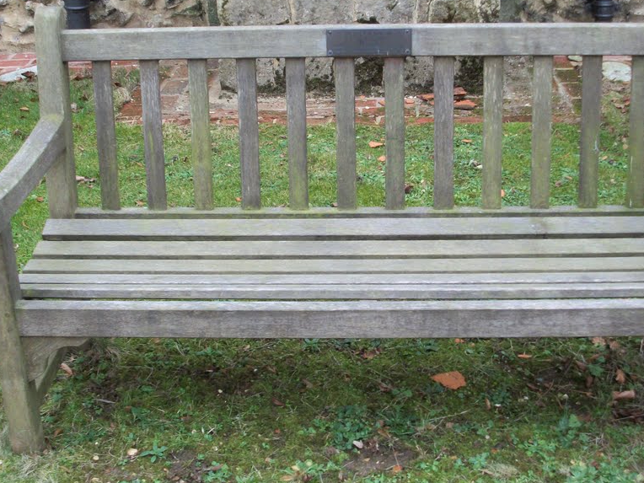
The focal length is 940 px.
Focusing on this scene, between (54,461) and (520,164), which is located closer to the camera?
(54,461)

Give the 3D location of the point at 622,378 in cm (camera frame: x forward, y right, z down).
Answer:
(310, 100, 45)

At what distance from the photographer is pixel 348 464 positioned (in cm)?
278

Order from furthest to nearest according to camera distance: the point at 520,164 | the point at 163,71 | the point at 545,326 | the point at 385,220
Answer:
the point at 163,71, the point at 520,164, the point at 385,220, the point at 545,326

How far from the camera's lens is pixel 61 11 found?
9.88 ft

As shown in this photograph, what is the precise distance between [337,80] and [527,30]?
61 centimetres

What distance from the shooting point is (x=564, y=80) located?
589 cm

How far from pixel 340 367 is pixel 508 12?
3.93 m

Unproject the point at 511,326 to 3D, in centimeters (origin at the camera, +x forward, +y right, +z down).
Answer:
(256, 52, 23)

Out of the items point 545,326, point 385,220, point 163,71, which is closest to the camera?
point 545,326

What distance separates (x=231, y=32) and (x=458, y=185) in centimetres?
193

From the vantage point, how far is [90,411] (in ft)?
10.1

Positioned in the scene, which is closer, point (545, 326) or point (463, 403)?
point (545, 326)

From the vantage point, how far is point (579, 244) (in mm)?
2854

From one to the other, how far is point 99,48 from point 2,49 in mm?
4356

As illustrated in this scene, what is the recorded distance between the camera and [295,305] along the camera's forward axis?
259cm

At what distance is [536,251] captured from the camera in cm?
281

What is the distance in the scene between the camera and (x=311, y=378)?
3245mm

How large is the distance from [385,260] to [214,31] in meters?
0.90

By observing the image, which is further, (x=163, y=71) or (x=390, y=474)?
(x=163, y=71)

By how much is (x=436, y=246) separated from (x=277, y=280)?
20.7 inches

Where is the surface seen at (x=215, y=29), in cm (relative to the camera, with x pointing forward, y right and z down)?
(295, -33, -66)

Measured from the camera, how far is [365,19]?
5.54 meters
